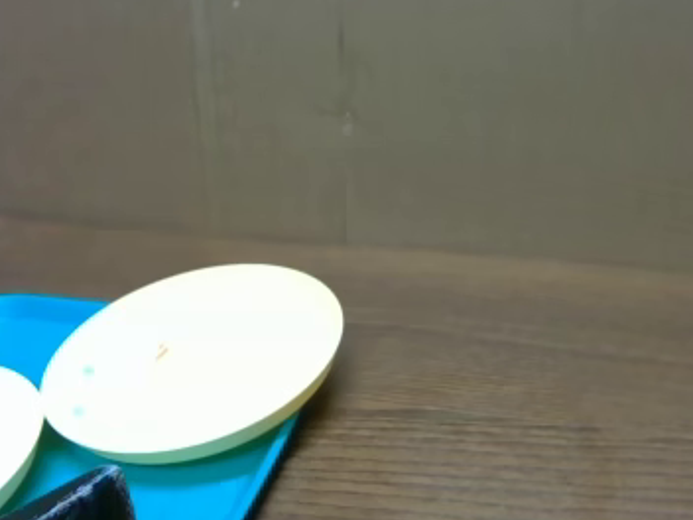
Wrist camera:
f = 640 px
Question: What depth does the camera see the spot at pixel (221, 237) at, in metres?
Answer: Maybe 0.681 metres.

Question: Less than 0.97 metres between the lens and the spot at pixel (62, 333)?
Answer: yep

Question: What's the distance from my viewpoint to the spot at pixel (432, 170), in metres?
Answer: Looks like 0.596 metres.

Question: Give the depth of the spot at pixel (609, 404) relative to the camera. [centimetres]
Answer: Roughly 39.2 centimetres.

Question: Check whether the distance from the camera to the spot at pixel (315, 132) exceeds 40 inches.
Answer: nope

